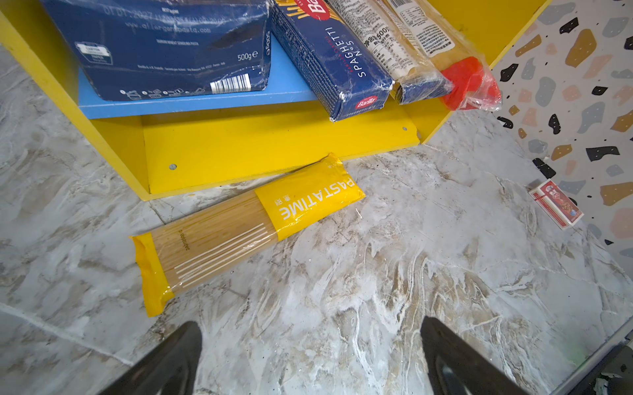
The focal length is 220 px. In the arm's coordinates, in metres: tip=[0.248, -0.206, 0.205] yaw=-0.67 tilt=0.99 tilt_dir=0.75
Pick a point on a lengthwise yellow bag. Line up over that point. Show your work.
Lengthwise yellow bag: pixel (192, 249)
Where the gripper would land: (273, 340)
Error right in the image ≈ -0.102 m
Error up in the image ≈ 0.087 m
Image right, in the arm's axes = (cos(yaw), sin(yaw)) = (cos(-0.67), sin(-0.67)) = (0.784, -0.621)
Image up, in the arm's axes = (-sin(yaw), cos(yaw)) = (0.621, 0.784)
Move = error right × image right + error up × image up = -0.102 × (0.784, -0.621) + 0.087 × (0.621, 0.784) = (-0.026, 0.132) m
Goal = tip + move = (0.248, -0.206) + (-0.026, 0.132) = (0.222, -0.074) m
Distance to move = √((-0.026)² + 0.132²) = 0.135 m
Already lined up (within 0.02 m)? 0.135 ≥ 0.02, so no
